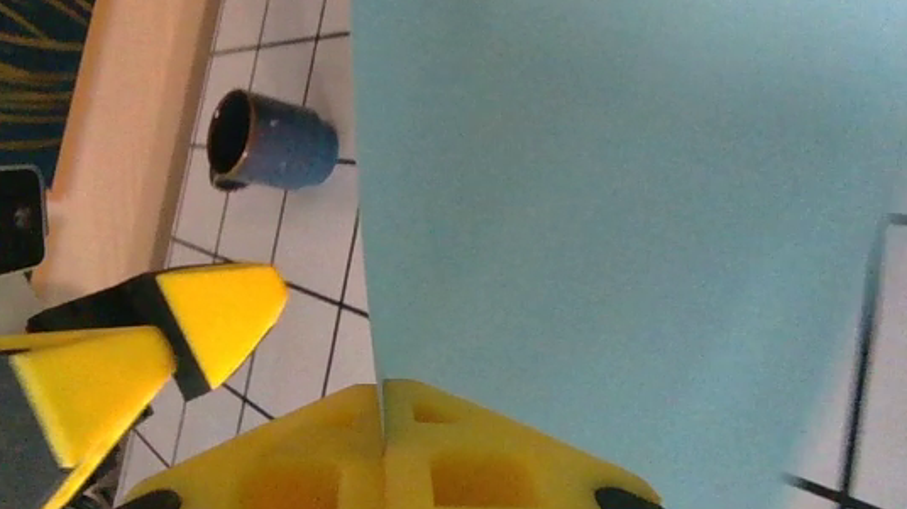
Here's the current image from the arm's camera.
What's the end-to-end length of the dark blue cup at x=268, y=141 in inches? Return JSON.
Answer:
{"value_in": 3.8}
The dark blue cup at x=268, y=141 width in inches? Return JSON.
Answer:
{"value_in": 2.5}
